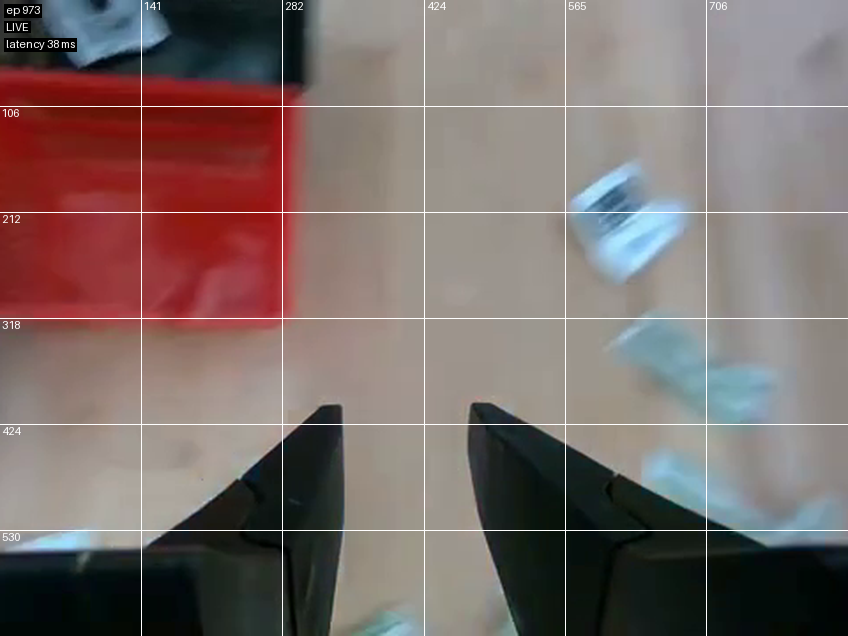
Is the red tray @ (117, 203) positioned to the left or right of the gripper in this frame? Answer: left
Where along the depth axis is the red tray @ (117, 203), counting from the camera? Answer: 29.9 cm
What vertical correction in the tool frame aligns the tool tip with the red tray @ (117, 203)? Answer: up 1.2 cm
